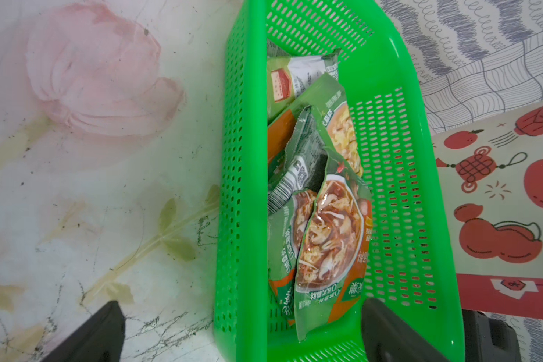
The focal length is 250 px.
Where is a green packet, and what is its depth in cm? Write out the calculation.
Pixel: (332, 261)
Endpoints: (321, 325), (348, 164)
Size in the image = √((348 − 321)² + (325 − 164)²) = 163 px
Real size ≈ 14.6 cm
Distance = focal length × real size ÷ size in the image = 250 × 14.6 ÷ 163 = 22.4 cm
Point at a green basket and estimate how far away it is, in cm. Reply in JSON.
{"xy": [307, 6], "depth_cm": 26.5}
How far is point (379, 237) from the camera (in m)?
0.30
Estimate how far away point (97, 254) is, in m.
0.17
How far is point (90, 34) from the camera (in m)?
0.19
